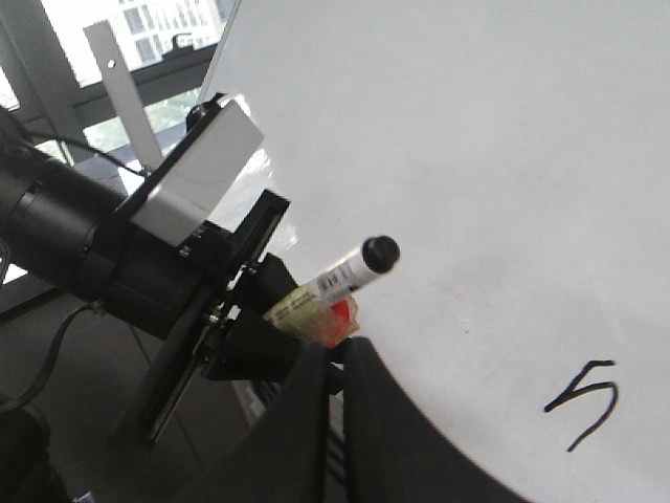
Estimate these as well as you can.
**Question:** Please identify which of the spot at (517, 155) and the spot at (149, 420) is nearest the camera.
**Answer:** Of the two, the spot at (517, 155) and the spot at (149, 420), the one nearest the camera is the spot at (149, 420).

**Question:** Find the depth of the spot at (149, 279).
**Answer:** The estimated depth of the spot at (149, 279) from the camera is 254mm.

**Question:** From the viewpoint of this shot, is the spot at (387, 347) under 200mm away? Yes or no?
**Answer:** No

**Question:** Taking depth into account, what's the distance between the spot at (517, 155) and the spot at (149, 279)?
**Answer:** The straight-line distance between the spot at (517, 155) and the spot at (149, 279) is 233mm.

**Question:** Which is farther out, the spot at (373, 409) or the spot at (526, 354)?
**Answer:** As for the spot at (373, 409) and the spot at (526, 354), the farther away is the spot at (526, 354).

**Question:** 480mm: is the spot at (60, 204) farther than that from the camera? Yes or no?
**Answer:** No

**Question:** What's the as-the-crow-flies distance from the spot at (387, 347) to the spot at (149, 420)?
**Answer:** distance from the spot at (387, 347) to the spot at (149, 420) is roughly 189mm

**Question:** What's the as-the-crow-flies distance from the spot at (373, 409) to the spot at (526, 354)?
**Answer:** A string stretched from the spot at (373, 409) to the spot at (526, 354) would measure 241mm.

